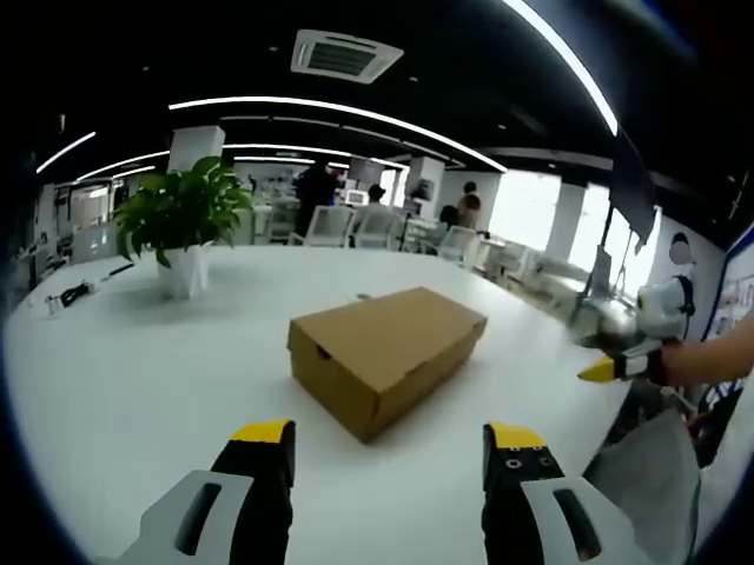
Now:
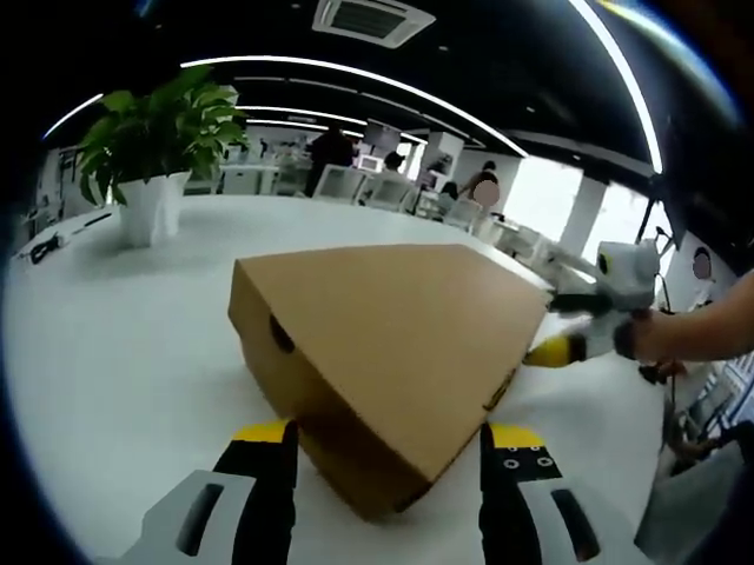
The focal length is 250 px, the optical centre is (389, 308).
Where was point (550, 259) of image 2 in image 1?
[538, 269]
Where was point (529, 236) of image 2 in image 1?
[515, 249]
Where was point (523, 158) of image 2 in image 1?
[503, 173]
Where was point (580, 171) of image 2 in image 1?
[557, 178]
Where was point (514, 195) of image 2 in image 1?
[497, 211]
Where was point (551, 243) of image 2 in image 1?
[538, 253]
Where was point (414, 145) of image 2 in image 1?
[397, 171]
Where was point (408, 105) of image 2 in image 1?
[388, 134]
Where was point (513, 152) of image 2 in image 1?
[492, 168]
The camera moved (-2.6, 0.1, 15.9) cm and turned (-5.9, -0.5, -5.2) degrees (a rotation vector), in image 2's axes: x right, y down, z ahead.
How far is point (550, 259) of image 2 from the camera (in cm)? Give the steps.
In image 1: (538, 269)
Lens distortion: too large to triangulate
Depth ~ 380.6 cm
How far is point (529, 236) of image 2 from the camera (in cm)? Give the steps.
In image 1: (515, 249)
Lens distortion: too large to triangulate
Depth ~ 389.2 cm
